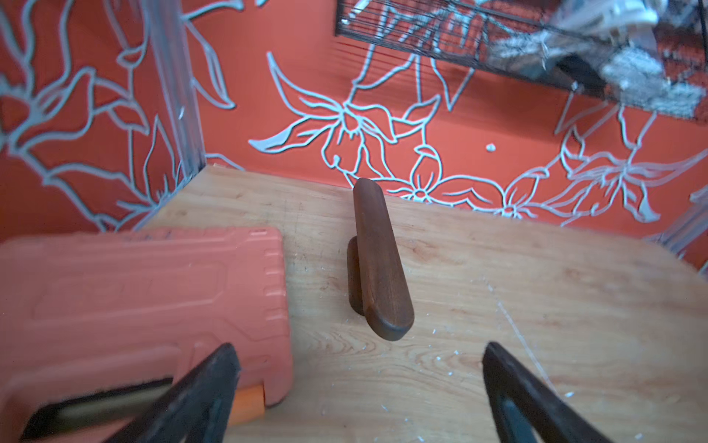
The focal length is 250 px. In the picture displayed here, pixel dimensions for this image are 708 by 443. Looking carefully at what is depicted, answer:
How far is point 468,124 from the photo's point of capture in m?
0.480

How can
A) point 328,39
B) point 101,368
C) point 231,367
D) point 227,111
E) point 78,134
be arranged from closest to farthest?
1. point 231,367
2. point 101,368
3. point 78,134
4. point 328,39
5. point 227,111

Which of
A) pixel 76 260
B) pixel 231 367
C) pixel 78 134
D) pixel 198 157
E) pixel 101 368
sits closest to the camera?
pixel 231 367

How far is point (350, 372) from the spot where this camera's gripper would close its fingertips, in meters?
0.200

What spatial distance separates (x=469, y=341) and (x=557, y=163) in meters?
0.439

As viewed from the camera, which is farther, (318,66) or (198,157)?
(198,157)

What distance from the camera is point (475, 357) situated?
303 millimetres

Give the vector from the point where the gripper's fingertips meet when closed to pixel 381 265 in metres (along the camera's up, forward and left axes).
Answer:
(-0.002, 0.177, -0.026)

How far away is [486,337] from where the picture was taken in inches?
12.89

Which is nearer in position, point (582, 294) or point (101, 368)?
point (101, 368)

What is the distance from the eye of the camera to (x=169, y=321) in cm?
21.4

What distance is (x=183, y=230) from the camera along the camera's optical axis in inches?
11.66

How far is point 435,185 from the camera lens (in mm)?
554

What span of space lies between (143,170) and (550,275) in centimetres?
71.0

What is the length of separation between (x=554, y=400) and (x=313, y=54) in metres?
0.476

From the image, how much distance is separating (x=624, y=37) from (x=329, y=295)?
42.5 cm

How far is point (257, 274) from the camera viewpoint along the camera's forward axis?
10.55 inches

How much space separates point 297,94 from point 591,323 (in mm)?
591

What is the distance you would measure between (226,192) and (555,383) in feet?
1.842

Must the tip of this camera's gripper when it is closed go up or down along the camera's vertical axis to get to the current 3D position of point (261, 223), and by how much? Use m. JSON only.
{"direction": "up", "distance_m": 0.037}

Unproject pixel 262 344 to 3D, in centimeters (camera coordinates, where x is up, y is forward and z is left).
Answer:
(-10.5, 21.4, 8.3)

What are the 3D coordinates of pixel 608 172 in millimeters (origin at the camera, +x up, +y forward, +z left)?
(87, 545, -552)

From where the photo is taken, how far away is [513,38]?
12.39 inches

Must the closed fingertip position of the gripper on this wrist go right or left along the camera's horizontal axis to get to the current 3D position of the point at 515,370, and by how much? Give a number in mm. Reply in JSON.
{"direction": "right", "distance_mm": 49}

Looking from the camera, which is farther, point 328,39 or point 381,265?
point 328,39

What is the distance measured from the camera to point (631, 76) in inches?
11.94

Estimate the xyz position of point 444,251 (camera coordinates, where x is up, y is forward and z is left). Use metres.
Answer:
(-0.063, 0.446, -0.156)
